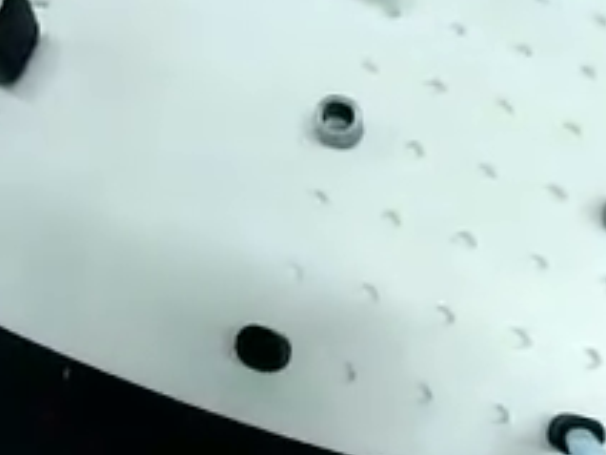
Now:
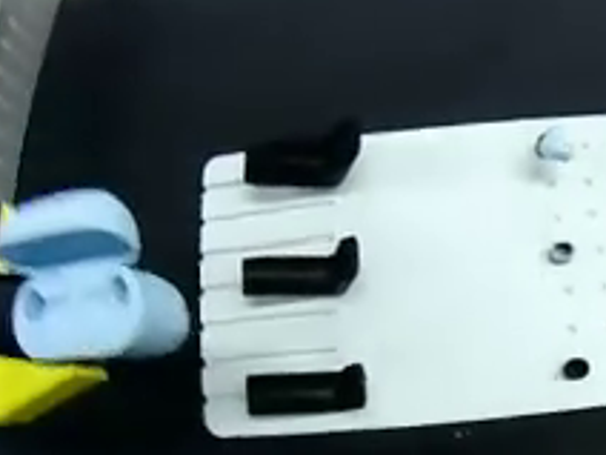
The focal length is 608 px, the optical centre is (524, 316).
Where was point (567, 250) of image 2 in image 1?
[350, 121]
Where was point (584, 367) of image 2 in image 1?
[280, 352]
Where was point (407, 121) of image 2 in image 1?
out of view
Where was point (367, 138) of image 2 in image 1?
out of view
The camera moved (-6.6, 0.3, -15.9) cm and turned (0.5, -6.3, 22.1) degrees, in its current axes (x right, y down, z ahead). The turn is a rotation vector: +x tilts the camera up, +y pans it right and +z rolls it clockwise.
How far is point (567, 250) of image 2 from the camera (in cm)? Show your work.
Match in image 1: (350, 121)
Lens distortion: too large to triangulate
Estimated depth ≈ 31.3 cm
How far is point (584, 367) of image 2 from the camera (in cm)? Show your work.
Match in image 1: (280, 352)
Lens distortion: too large to triangulate
Estimated depth ≈ 30.1 cm
